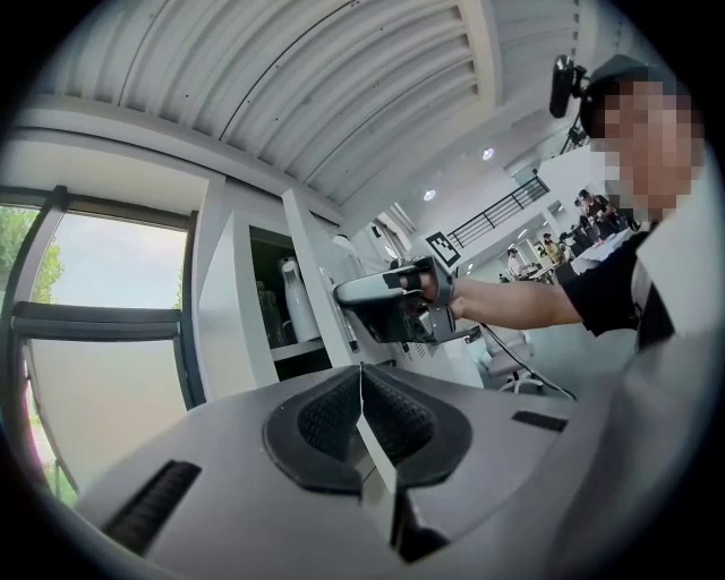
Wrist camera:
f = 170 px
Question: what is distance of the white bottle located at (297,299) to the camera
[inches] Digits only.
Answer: 13.6

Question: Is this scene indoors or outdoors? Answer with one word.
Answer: Indoors

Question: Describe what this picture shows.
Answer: A person in a dark cap, their face blurred out, reaches a hand-held gripper device towards an open white cabinet holding a white container, in a bright room with large windows and other people in the background.

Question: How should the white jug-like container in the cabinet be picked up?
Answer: Grip it firmly around its body or by its handle and keep it upright while lifting it out.

